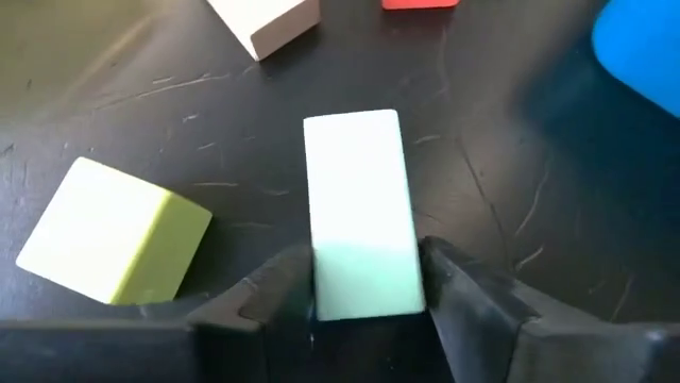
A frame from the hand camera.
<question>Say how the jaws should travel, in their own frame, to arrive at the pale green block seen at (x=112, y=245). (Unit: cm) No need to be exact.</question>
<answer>left: 7, up: 2, back: 2</answer>
